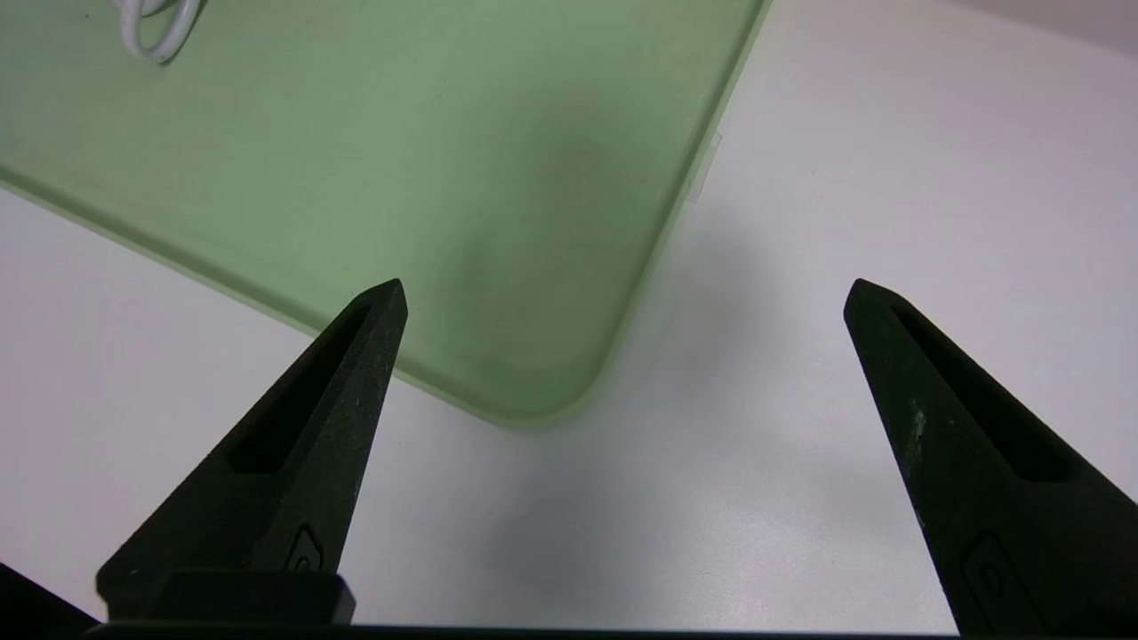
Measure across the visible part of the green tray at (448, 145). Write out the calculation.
Real span ≈ 27.0 cm
Opposite edges: (59, 212), (677, 212)
Span in pixels = 677 - 59 = 618 px
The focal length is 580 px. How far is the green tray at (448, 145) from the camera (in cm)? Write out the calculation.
Distance from the camera = focal length * real span / span in pixels = 580 * 27.0 / 618 = 25.3 cm
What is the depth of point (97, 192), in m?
0.26
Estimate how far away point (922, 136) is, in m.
0.22
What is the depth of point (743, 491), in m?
0.21
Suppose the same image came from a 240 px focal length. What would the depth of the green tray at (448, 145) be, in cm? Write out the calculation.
Distance from the camera = focal length * real span / span in pixels = 240 * 27.0 / 618 = 10.5 cm
